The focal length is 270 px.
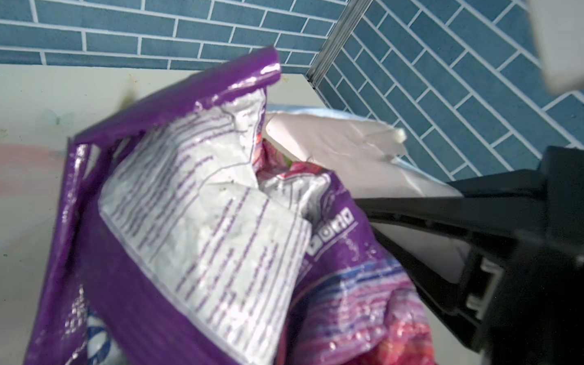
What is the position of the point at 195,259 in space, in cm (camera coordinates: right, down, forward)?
(-2.2, 1.6, 5.9)

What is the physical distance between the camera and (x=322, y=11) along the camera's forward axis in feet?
2.167

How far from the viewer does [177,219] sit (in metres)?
0.060

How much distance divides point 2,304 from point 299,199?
33.0 centimetres

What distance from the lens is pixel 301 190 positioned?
87 millimetres

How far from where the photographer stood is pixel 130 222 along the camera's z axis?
0.198ft

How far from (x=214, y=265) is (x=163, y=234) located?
0.044ft

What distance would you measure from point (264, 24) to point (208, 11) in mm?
136

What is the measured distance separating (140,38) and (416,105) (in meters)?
0.591

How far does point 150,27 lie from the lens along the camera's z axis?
1.500 feet

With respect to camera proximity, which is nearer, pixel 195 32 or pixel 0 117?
pixel 0 117

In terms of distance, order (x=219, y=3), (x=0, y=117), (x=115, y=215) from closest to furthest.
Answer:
(x=115, y=215)
(x=0, y=117)
(x=219, y=3)

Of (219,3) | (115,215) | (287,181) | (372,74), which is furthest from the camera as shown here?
(372,74)

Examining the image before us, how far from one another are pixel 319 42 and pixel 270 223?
2.513 ft

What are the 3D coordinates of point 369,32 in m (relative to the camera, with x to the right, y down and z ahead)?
(0.182, -0.341, 0.695)

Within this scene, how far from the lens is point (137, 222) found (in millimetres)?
60

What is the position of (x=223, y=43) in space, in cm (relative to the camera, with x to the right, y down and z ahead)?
(-14.9, -28.1, 56.8)

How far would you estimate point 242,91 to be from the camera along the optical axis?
2.58 inches

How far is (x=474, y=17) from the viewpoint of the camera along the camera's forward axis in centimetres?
56.2

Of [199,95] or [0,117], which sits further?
[0,117]

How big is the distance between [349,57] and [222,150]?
2.497ft

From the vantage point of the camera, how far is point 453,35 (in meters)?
0.589

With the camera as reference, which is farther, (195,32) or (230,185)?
(195,32)
